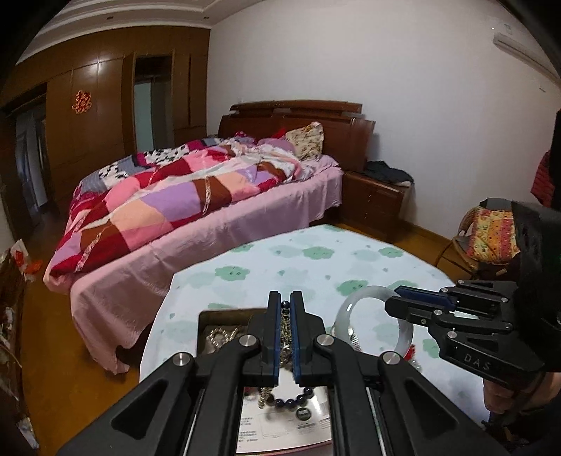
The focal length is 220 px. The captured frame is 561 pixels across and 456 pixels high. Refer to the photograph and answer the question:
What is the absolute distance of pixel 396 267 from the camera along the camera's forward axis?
16.99 inches

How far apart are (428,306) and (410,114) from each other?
1927 mm

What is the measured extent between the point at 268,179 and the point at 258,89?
1.822 m

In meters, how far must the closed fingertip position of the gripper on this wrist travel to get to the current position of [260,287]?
0.260

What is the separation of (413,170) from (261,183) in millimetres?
1338

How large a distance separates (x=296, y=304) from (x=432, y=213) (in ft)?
6.606

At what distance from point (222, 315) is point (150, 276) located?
1.949ft

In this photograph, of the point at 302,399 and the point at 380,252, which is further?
the point at 380,252

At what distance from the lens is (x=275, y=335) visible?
8.4 cm

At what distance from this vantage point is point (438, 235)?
5.293ft

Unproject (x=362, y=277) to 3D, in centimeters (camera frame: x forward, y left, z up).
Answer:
(41.1, -15.9, -7.2)

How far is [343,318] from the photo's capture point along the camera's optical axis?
0.160 meters

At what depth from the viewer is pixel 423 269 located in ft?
1.372

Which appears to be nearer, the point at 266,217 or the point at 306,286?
the point at 306,286

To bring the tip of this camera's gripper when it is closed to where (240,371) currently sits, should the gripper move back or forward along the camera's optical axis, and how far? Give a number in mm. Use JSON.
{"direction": "back", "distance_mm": 67}

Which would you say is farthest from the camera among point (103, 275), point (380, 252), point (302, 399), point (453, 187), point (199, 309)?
point (453, 187)

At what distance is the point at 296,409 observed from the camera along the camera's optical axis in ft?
0.663

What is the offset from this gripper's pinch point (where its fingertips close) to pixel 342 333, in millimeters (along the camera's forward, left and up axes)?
(25, -47, -37)

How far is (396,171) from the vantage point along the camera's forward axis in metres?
1.578

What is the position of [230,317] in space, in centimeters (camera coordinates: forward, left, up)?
(28.9, 7.5, -10.8)

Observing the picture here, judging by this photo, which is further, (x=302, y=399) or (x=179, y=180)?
(x=179, y=180)

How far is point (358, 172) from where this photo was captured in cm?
166.9

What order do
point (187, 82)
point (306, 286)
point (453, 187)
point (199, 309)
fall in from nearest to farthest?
1. point (199, 309)
2. point (306, 286)
3. point (453, 187)
4. point (187, 82)

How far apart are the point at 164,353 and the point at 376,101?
83.83 inches

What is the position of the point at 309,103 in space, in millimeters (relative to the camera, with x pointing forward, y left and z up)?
(1780, -254, 1348)

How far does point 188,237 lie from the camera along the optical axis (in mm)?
824

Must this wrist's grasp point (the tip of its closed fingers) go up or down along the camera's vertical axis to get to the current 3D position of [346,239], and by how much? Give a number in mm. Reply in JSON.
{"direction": "up", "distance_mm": 42}
